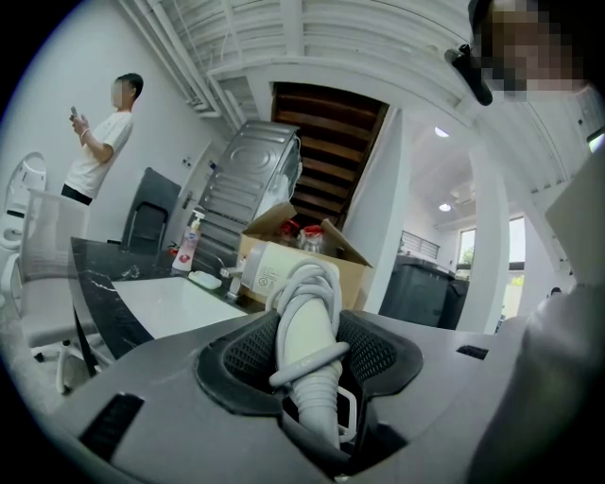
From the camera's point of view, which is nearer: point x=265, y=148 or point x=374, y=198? Point x=265, y=148
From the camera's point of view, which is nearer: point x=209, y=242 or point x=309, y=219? Point x=209, y=242
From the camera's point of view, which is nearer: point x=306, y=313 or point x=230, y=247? Point x=306, y=313
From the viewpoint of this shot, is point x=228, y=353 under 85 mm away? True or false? True
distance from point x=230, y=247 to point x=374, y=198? ~1220 mm
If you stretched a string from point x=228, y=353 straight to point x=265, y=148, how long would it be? ~1143 mm
